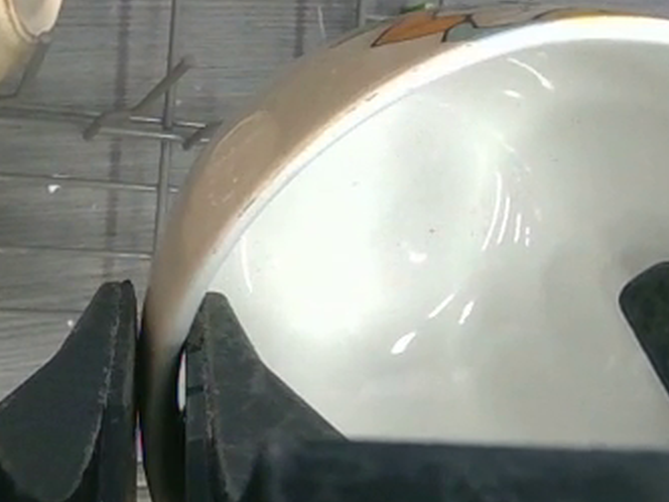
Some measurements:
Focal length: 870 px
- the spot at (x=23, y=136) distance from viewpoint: 366 millimetres
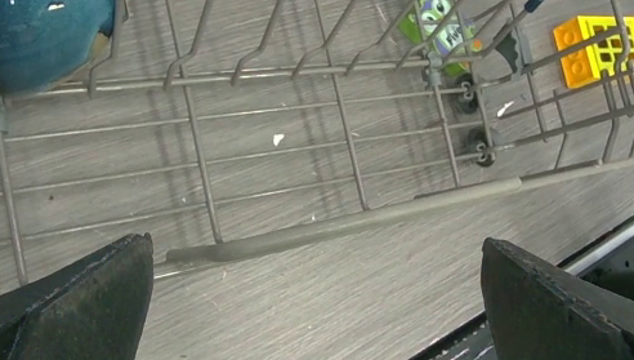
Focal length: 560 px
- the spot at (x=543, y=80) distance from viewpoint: 550 millimetres
